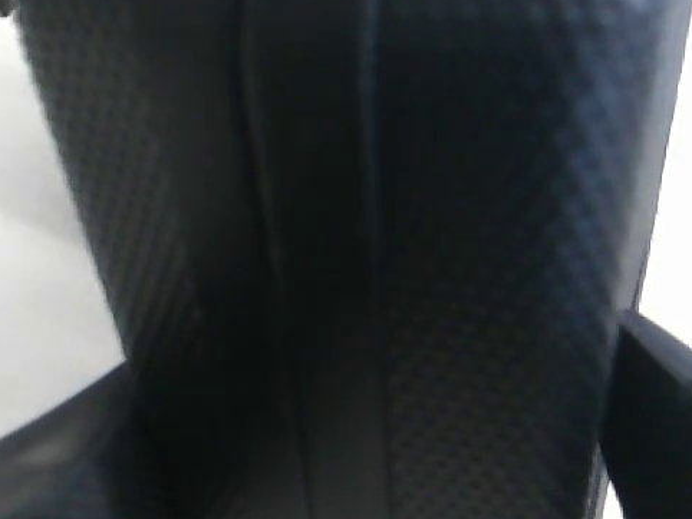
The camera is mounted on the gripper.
Q1. Can you estimate how far the spot at pixel (108, 443) is from the spot at pixel (475, 475)? [centimeters] Tell me briefly.
A1. Just about 4.2 cm.

Q2. Can you tell if the spot at pixel (475, 475) is more than 20 cm away from the camera? (Y/N)
A2. N

Q3. In terms of depth, which comes first from the camera: the spot at pixel (85, 318) or the spot at pixel (442, 495)? Tell me briefly.
A3. It looks like the spot at pixel (442, 495) is nearer.

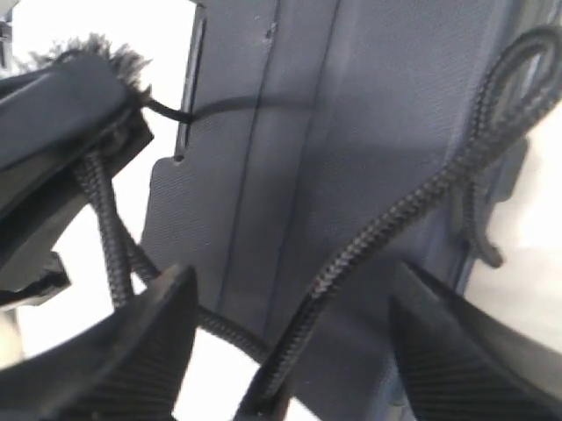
Q4. Can you estimate how far the spot at pixel (170, 40) is from the spot at pixel (256, 130)? [centimeters] Tell me briefly.
A4. Just about 21.8 cm.

Q5. Can you tell if the spot at pixel (498, 404) is more than 10 cm away from the camera? (Y/N)
A5. N

Q6. In terms of depth, which comes first from the camera: the spot at pixel (169, 76) or the spot at pixel (371, 129)? Tell me briefly.
A6. It looks like the spot at pixel (371, 129) is nearer.

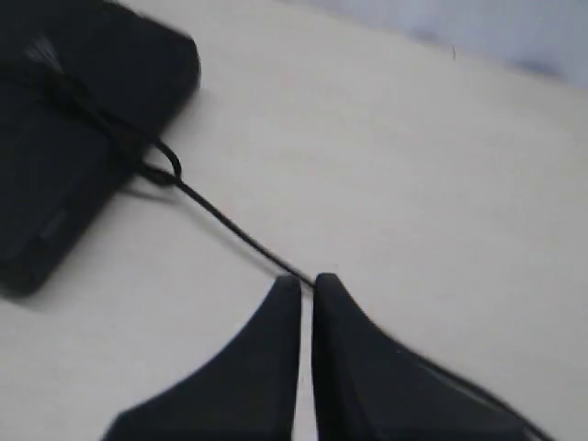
Q7. Can you estimate how far the spot at pixel (473, 388) is from the spot at pixel (567, 285)? [centimeters] Tell me briefly.
A7. Just about 16.7 cm.

Q8. Can you tell if the spot at pixel (107, 39) is more than 20 cm away from the camera? (Y/N)
A8. Y

Q9. In terms of depth, which comes first from the camera: the spot at pixel (343, 320) or the spot at pixel (67, 383)? Tell me briefly.
A9. It looks like the spot at pixel (343, 320) is nearer.

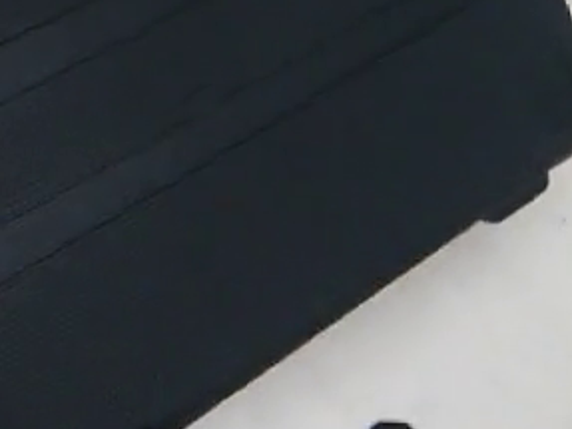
Q10. Can you estimate how far the spot at pixel (68, 402) is from the spot at pixel (517, 248)? [centimeters] Tell me briefly.
A10. Just about 19.9 cm.

Q11. Can you tell if the spot at pixel (413, 250) is more than 60 cm away from the camera? (Y/N)
A11. N

Q12. In terms of depth, which comes first from the camera: the spot at pixel (525, 88) or the spot at pixel (68, 402)? Tell me briefly.
A12. It looks like the spot at pixel (68, 402) is nearer.

